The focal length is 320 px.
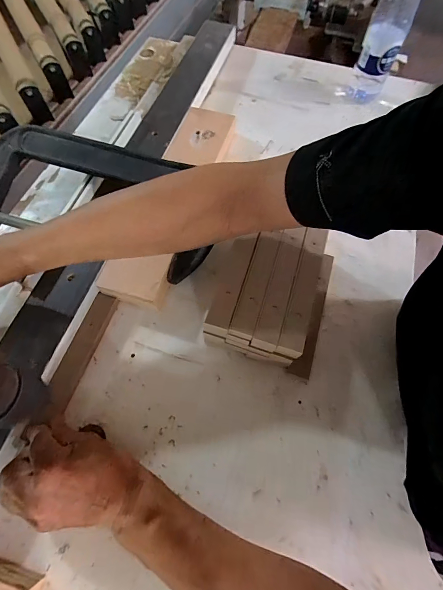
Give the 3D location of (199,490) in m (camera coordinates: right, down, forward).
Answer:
(-0.022, 0.201, 0.349)

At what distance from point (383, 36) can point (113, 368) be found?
2.271 ft

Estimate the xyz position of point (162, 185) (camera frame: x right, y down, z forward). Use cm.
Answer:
(-5.7, -10.9, 30.4)

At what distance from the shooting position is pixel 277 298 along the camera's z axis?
13.74 inches

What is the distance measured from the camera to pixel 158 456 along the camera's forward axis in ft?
1.188

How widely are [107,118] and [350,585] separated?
0.785 m

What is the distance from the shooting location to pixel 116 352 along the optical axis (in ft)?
1.335

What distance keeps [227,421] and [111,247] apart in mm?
233

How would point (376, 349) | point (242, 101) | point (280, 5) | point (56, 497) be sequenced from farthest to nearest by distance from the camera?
point (280, 5), point (242, 101), point (376, 349), point (56, 497)

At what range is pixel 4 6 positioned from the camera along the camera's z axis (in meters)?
1.043

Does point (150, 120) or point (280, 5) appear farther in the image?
point (280, 5)

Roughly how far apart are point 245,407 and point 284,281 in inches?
6.09

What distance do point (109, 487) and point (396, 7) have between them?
781mm

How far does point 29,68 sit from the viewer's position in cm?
98.0

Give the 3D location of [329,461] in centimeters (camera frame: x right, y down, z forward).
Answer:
(12.0, 18.1, 36.2)

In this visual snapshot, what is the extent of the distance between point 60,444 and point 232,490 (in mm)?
178

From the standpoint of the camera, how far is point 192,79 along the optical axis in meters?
0.626

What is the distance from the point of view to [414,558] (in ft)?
1.084

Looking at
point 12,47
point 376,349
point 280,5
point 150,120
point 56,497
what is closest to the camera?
point 56,497

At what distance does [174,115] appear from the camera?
568 millimetres

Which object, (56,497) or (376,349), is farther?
(376,349)

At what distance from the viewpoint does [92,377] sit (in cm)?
39.3

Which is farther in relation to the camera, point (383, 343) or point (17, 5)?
point (17, 5)
